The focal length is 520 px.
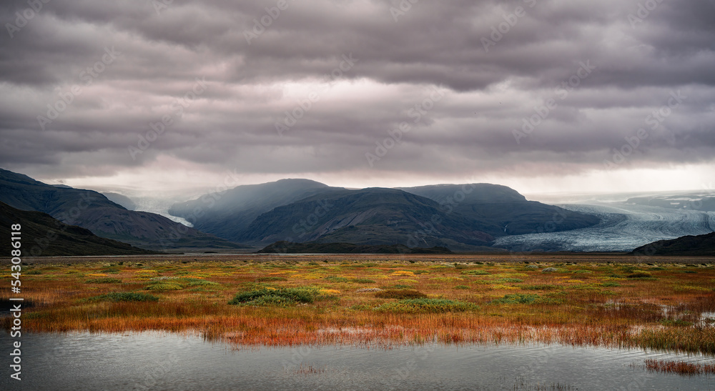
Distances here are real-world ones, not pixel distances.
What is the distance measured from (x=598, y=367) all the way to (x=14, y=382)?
71.1 feet

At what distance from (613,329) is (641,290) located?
88.5 feet

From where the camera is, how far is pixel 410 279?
2618 inches

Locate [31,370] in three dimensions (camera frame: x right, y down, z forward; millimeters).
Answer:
(-12242, 6585, 19516)

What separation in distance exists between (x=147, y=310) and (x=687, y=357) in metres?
30.7

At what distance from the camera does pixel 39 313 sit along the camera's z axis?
32.2 meters

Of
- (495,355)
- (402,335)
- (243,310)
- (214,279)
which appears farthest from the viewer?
(214,279)

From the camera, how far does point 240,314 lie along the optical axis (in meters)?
32.5

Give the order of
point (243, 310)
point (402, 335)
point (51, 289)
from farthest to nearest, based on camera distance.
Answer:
1. point (51, 289)
2. point (243, 310)
3. point (402, 335)

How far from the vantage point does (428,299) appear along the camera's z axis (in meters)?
37.3

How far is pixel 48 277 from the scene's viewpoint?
67625mm

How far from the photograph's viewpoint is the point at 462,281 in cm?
6341

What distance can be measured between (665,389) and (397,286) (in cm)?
3724

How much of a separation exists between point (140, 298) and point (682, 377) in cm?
3554

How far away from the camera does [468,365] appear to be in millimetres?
20828

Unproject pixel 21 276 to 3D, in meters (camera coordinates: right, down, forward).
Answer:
(-44.65, 10.84, 69.06)

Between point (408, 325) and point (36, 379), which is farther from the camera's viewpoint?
point (408, 325)

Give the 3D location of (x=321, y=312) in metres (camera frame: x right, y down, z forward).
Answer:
(-2.34, 7.62, 33.72)

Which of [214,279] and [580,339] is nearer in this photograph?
[580,339]

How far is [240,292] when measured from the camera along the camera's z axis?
4428 cm

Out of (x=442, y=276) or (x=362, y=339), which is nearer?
(x=362, y=339)

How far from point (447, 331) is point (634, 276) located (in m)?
55.2

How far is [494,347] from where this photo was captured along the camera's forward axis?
24188mm
